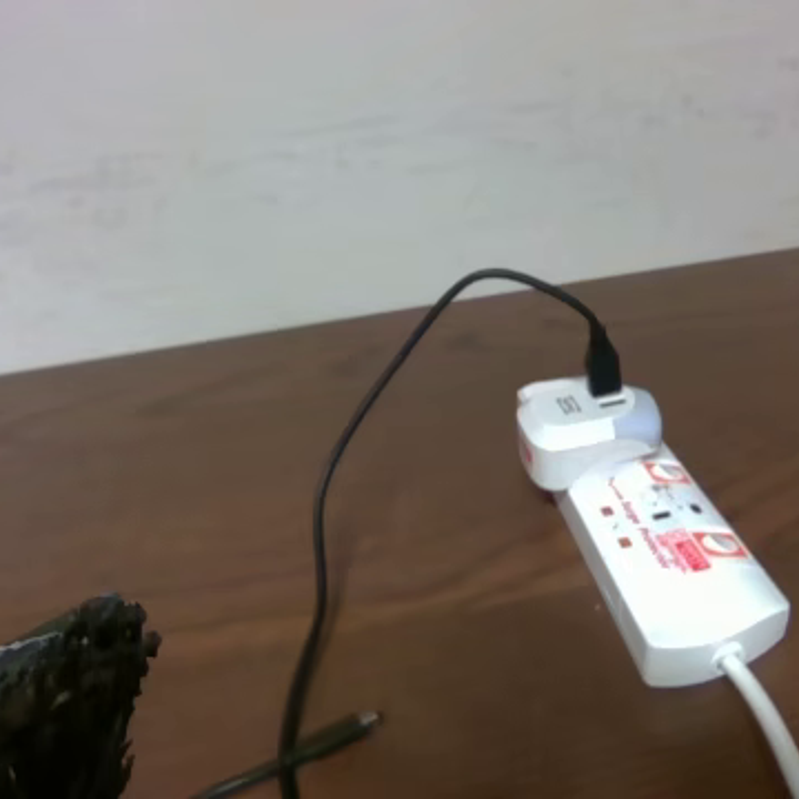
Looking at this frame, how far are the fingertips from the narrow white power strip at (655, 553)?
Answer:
22.6cm.
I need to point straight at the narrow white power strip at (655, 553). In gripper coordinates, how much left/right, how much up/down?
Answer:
Right: 7.2cm; down: 11.7cm.
